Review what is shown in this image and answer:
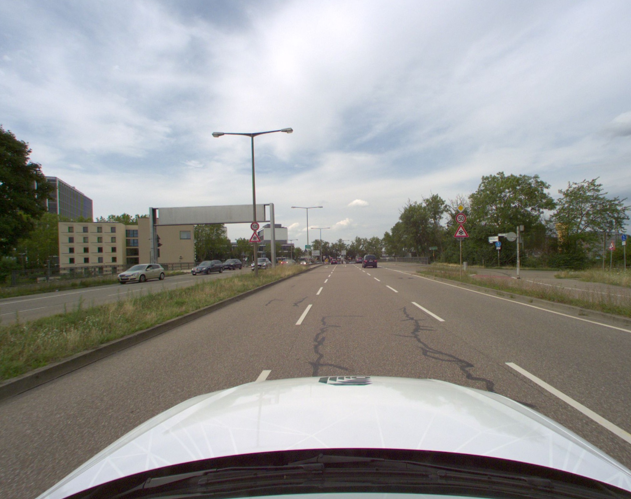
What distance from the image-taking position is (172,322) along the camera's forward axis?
302 inches

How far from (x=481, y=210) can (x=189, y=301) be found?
31976 millimetres

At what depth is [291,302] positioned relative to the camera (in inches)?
431

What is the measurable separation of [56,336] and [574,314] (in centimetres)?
1064

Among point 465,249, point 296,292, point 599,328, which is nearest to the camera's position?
point 599,328

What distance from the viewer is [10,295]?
64.4 ft

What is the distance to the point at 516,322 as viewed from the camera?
6557 millimetres

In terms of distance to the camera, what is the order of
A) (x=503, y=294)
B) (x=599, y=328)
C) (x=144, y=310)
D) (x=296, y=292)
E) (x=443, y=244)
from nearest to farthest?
(x=599, y=328) < (x=144, y=310) < (x=503, y=294) < (x=296, y=292) < (x=443, y=244)

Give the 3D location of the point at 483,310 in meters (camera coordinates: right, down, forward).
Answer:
(4.60, 1.62, 8.19)

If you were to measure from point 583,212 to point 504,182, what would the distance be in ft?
26.8

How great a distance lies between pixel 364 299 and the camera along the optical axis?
439 inches

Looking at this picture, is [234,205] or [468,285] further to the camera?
[234,205]

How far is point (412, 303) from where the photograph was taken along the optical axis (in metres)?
9.72

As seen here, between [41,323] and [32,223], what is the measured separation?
26.5 m

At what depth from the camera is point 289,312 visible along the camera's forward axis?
8885 millimetres

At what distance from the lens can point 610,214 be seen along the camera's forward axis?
2961 cm

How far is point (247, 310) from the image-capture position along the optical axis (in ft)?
31.3

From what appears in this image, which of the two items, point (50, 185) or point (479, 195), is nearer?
point (50, 185)

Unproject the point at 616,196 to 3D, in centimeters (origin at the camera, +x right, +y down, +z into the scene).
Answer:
(2979, -521, 2887)

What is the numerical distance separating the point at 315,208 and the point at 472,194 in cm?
2783

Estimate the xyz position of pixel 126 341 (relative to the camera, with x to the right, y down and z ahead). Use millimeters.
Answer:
(-3407, 1652, 5995)

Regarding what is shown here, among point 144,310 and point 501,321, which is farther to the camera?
point 144,310

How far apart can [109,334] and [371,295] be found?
27.6 ft
